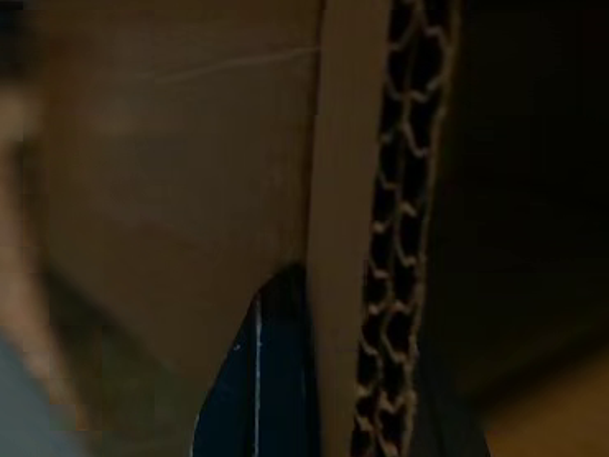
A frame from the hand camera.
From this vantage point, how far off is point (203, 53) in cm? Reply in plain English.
Around 11.2 centimetres.

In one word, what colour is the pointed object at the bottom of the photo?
Blue

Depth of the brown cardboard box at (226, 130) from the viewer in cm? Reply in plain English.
Approximately 11.0 centimetres.

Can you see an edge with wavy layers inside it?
Yes, it's visible

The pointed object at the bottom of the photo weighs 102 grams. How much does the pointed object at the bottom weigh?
102 grams

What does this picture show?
A dim close-up of the corrugated edge of a piece of cardboard, with a dark blue pointed object beside it at the bottom.

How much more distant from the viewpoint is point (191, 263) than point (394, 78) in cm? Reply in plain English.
6.0 centimetres.

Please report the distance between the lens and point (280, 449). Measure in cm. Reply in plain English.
7.2 centimetres or so.

